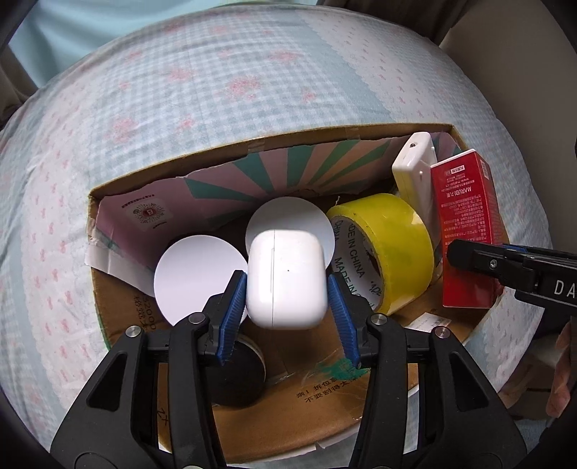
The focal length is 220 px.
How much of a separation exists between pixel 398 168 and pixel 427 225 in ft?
0.18

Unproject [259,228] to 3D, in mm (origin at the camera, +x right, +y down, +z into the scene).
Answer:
(-22, 6, 164)

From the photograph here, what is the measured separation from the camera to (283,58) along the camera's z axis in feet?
0.96

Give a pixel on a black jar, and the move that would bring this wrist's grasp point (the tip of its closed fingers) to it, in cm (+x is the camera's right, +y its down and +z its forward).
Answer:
[237, 378], offset (-3.5, 7.3, -0.9)

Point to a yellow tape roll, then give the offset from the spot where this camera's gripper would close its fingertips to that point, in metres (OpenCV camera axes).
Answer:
(392, 248), offset (0.063, -0.018, -0.007)

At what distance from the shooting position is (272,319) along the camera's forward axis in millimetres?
100

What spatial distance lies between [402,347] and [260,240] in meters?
0.09

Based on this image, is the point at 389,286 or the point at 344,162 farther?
the point at 344,162

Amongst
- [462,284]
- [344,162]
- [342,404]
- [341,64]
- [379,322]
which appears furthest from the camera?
[341,64]

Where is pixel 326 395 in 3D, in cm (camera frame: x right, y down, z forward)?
(2.5, 11.5, 11.1)

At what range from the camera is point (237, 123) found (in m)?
0.24

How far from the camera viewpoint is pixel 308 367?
0.16 metres

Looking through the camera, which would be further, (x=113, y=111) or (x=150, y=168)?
(x=113, y=111)

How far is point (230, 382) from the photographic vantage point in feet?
0.39

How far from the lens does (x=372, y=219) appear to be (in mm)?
133

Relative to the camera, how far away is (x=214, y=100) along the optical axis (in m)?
0.24

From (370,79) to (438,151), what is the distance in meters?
0.21

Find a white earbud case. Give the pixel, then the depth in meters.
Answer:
(286, 277), 0.107 meters

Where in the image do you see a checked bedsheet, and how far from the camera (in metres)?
(216, 90), 0.251 metres

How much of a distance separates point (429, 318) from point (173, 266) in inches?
8.07

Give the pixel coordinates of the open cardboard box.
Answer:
(252,425)

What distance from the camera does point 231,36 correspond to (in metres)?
0.30
